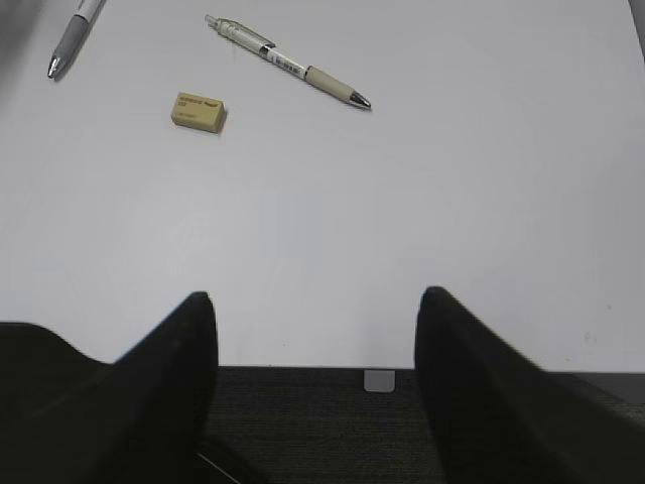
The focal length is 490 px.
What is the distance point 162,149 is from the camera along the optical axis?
349mm

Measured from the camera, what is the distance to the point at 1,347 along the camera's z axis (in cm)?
30.3

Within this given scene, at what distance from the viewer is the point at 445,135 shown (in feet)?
1.189

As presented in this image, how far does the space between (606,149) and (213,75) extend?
0.968ft

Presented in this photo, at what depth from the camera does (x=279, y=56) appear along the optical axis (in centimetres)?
37.0

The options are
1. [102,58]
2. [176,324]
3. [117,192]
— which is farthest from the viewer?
[102,58]

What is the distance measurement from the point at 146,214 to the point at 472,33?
284mm

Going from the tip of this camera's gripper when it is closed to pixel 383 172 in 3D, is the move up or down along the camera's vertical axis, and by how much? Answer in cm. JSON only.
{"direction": "up", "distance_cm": 6.1}

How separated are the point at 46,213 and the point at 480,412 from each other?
32.6 cm

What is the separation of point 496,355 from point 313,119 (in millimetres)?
295

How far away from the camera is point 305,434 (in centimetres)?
95.5

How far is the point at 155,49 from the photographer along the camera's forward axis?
0.379 metres

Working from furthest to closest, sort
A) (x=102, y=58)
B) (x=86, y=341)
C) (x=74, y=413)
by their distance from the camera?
(x=102, y=58), (x=86, y=341), (x=74, y=413)

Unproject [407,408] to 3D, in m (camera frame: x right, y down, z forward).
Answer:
(0.164, 0.366, 0.981)

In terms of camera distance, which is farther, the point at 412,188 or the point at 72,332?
the point at 412,188

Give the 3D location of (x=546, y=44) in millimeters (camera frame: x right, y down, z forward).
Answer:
(176, -141, 395)

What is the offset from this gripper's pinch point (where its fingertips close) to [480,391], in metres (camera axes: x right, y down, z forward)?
(0.027, 0.003, -0.038)

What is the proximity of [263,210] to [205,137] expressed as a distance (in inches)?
2.78

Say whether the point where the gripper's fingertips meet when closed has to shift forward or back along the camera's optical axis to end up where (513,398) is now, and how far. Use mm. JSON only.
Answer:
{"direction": "back", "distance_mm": 46}

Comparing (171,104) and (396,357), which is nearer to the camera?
(396,357)

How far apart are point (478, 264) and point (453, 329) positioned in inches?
9.62

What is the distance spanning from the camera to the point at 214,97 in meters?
0.366

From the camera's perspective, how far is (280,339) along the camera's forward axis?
307 millimetres

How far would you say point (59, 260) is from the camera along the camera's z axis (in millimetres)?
319

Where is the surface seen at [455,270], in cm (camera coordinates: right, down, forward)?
(8.6, 3.1, 32.7)

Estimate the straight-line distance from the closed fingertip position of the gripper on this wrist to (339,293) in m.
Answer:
0.198
